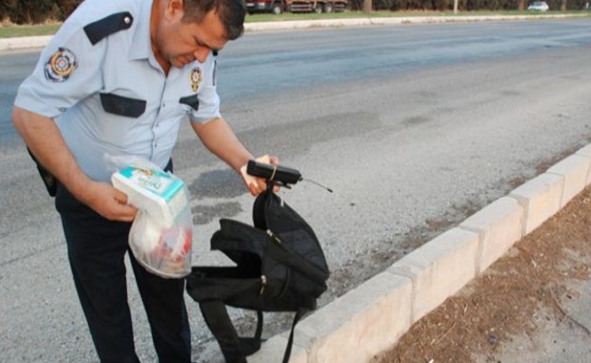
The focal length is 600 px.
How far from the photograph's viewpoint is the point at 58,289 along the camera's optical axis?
11.0ft

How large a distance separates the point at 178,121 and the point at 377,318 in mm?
1290

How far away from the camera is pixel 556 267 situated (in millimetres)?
3894

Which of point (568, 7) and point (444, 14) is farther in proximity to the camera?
point (568, 7)

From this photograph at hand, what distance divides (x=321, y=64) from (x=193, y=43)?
1111cm

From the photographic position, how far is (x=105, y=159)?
1930mm

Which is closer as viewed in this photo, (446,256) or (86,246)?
(86,246)

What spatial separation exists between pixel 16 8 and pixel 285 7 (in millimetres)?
14846

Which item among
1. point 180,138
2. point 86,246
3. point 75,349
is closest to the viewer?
point 86,246

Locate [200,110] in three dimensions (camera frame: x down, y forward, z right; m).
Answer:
(-0.27, 2.28, -0.36)

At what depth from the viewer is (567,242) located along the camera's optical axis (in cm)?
424

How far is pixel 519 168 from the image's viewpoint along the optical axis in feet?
19.6

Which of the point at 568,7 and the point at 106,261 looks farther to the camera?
the point at 568,7

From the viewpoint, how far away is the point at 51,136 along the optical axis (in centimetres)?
175

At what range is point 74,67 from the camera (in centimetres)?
174

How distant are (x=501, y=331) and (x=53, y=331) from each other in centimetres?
228

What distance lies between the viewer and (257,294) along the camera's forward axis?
1894 mm

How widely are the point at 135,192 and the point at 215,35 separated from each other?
1.72ft

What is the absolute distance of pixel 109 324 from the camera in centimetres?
217

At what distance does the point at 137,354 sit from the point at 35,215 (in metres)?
2.08

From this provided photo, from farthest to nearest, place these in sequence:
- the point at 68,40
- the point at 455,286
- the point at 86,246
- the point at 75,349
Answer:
1. the point at 455,286
2. the point at 75,349
3. the point at 86,246
4. the point at 68,40

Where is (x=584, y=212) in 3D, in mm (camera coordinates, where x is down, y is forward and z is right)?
(244, 4774, 2259)

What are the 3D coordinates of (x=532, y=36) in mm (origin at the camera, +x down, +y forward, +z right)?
(-5323, 22547, 8736)
